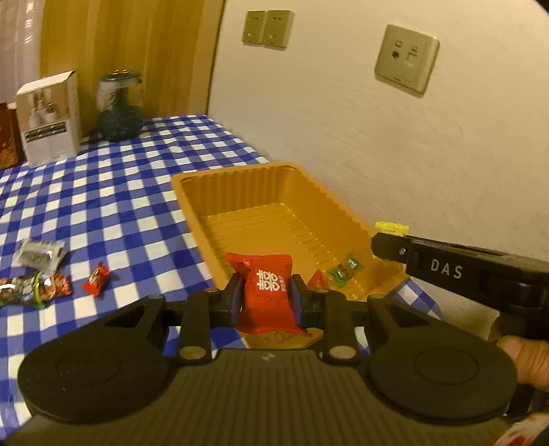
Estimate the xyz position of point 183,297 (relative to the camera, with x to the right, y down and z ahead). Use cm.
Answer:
(-9.3, 9.0, 26.6)

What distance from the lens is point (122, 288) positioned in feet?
0.837

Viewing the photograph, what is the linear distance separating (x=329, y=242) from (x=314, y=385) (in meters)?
0.327

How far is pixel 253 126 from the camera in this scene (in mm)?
587

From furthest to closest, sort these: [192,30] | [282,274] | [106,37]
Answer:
[192,30]
[106,37]
[282,274]

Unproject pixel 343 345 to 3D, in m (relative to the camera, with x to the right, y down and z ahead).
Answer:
(0.021, 0.036, 0.062)

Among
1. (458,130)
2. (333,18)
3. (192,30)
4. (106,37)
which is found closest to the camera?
(458,130)

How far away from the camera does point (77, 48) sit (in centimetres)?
39.1

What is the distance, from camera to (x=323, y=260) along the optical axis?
0.349 meters

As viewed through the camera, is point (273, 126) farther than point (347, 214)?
Yes

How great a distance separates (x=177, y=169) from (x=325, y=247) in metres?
0.311

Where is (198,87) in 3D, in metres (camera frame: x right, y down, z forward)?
(-0.207, -0.387, 0.682)

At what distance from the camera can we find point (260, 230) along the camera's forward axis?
37.8 cm

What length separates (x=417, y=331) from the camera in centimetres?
6.2

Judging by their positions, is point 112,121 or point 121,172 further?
point 112,121

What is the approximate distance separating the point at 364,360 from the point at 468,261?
0.073 m

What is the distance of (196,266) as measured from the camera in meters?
0.304

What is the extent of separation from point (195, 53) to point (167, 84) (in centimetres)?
11.9

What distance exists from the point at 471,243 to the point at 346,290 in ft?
0.617

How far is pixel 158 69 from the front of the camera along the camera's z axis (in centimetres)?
57.3

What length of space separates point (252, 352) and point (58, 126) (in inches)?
23.24

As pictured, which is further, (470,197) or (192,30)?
(192,30)

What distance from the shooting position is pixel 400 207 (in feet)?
1.129
